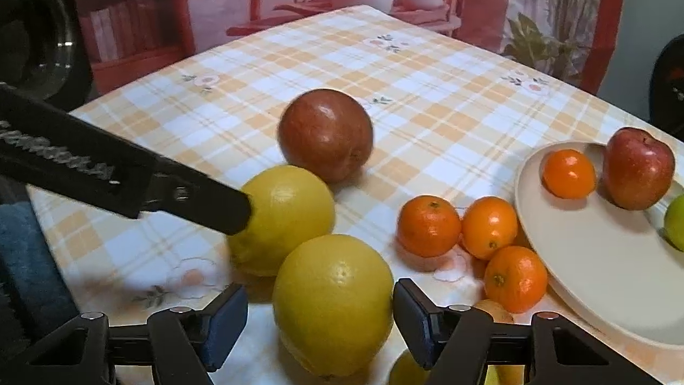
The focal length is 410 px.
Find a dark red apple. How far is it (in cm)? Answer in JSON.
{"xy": [324, 131], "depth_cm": 24.8}
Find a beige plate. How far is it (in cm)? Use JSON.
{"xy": [613, 267], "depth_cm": 21.2}
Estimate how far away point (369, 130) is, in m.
0.27
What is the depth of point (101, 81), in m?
0.67
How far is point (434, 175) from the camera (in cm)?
29.1
